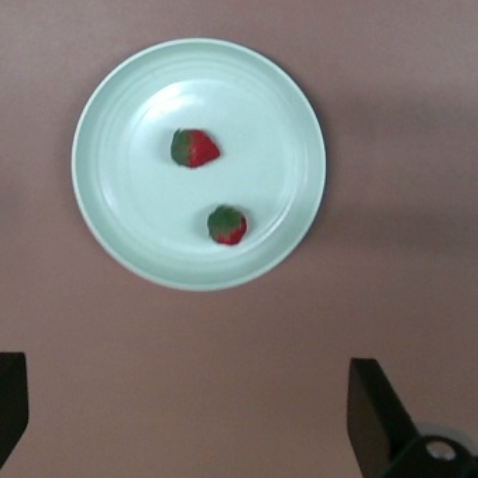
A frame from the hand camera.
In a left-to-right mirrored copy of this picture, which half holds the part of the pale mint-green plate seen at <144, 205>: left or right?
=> right
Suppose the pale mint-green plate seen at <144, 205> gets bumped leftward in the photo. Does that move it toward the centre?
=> no
